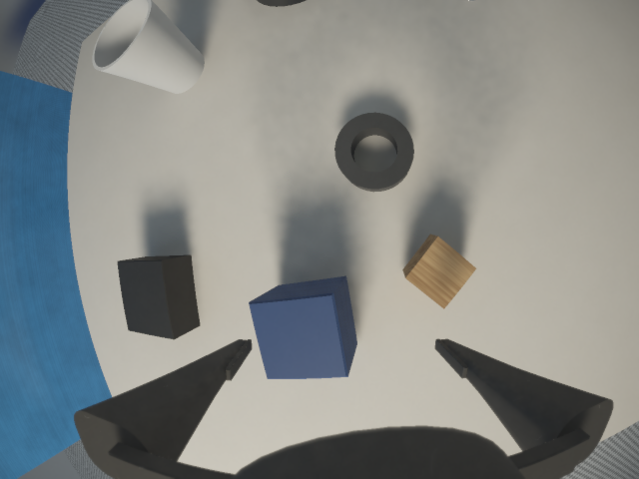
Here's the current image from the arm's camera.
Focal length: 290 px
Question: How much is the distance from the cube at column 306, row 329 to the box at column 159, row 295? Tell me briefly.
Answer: Best guess: 13.2 centimetres.

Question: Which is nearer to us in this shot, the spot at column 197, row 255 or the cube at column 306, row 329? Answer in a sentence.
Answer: Pretty sure it's the cube at column 306, row 329.

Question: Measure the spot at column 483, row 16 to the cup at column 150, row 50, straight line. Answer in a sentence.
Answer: My estimate is 28.1 centimetres.

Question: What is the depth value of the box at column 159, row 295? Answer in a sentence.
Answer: The depth is 21.3 centimetres.

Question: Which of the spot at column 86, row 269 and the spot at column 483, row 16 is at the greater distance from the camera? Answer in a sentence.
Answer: The spot at column 86, row 269 lies farther out.

